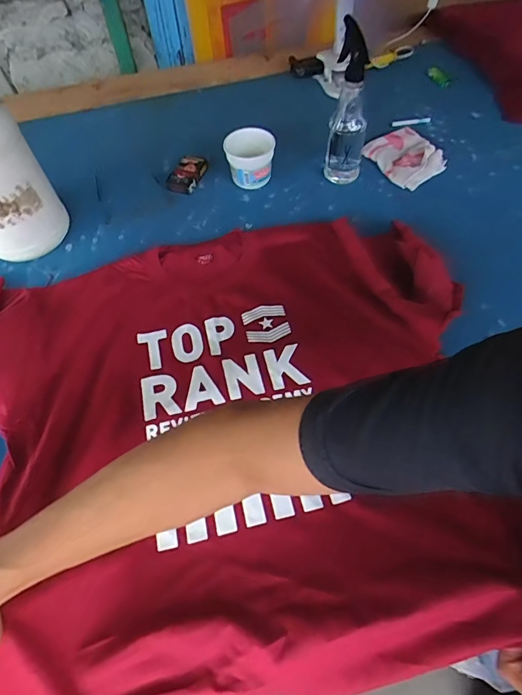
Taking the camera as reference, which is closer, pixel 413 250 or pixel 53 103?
pixel 413 250

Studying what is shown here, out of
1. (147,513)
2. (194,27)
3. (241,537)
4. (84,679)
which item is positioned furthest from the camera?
(194,27)

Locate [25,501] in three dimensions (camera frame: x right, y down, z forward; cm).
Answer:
(-25.6, 16.8, 45.6)

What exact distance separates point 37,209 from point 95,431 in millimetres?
390

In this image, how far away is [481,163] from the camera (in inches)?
32.07

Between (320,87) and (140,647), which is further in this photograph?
(320,87)

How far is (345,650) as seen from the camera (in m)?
0.415

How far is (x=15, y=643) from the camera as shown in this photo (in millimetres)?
383

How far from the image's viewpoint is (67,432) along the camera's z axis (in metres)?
0.550

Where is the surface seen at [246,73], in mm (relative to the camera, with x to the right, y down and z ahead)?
(-40, -739, 1129)

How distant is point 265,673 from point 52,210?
0.735 m

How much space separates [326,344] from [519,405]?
17.25 inches

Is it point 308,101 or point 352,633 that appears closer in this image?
point 352,633

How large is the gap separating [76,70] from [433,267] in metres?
1.092

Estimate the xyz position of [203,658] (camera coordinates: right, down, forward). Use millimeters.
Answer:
(-58, 313, 421)

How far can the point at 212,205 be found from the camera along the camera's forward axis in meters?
0.803

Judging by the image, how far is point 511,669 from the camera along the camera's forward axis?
371 mm

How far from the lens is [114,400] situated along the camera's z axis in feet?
1.944

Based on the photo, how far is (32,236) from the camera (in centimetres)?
70.5

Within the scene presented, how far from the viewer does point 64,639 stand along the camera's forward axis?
0.407m

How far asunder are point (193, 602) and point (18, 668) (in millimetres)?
166

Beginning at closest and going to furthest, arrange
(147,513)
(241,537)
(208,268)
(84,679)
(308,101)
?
(147,513) < (84,679) < (241,537) < (208,268) < (308,101)

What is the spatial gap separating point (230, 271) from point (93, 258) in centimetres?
25.7
